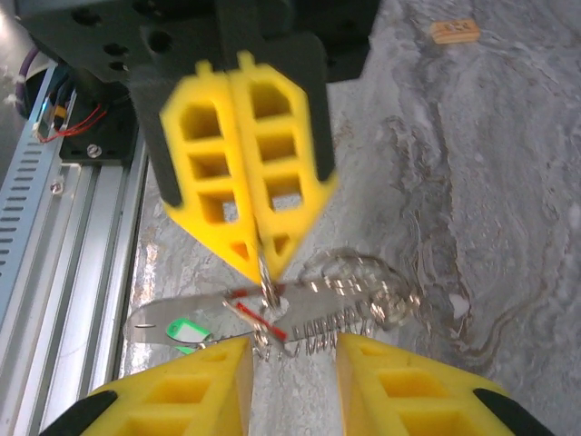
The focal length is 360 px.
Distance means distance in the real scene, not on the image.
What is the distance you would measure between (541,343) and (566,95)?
13.38 inches

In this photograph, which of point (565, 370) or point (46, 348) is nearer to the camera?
point (46, 348)

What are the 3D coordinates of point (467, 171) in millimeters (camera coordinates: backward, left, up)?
(-391, -196, 52)

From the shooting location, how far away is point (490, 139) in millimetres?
415

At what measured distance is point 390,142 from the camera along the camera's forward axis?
0.402 m

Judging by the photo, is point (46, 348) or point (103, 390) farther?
point (46, 348)

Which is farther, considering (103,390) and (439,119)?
(439,119)

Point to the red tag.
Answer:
(260, 322)

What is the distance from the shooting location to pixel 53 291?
0.302 m

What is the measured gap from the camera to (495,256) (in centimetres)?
34.6

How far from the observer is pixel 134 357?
282 mm

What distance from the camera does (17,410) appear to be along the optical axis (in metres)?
0.260

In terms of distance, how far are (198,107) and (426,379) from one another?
85 millimetres

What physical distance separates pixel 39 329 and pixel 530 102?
588 mm

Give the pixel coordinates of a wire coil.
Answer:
(336,331)

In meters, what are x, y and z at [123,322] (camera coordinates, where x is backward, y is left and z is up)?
(-0.296, 0.142, -0.087)

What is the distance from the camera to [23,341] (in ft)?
0.923

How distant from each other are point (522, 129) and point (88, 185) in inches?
19.49

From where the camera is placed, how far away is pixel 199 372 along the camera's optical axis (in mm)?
72
